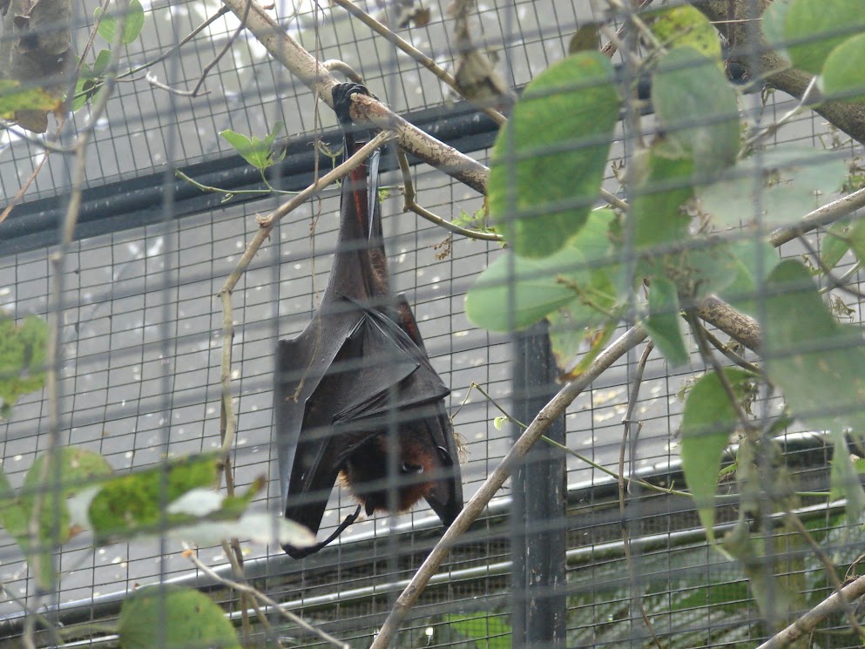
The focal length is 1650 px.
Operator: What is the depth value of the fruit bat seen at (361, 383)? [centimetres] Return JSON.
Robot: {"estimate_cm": 130.8}
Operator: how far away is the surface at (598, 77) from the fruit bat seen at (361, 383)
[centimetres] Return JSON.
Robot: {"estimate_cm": 57.3}
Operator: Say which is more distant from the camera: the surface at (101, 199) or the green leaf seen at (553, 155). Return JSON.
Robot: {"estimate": "surface at (101, 199)"}
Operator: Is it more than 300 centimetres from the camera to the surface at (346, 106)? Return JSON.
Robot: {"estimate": false}
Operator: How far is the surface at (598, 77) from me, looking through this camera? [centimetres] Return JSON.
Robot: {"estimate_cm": 77.5}
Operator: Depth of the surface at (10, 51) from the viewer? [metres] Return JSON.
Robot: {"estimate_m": 1.071}
